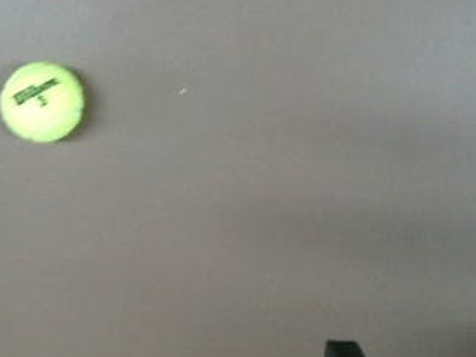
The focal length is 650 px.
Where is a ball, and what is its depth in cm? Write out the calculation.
Position in the image: (41, 103)
Endpoints: (41, 62), (41, 141)
Apparent size = 141 - 62 = 79 px
Physical size ≈ 6.6 cm
Depth = focal length · physical size / apparent size = 650 · 6.6 / 79 = 54.3 cm
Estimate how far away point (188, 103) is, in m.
0.593
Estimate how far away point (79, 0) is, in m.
0.584
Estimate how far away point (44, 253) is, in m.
0.611
